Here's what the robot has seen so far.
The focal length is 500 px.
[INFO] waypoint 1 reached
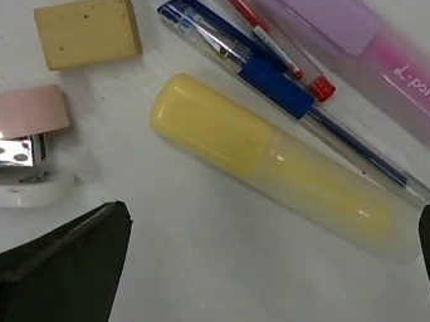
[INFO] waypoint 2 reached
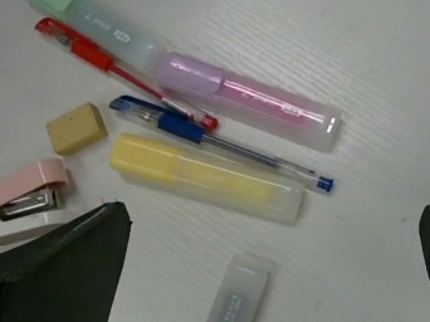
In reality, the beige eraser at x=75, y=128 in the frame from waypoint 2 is four centimetres wide.
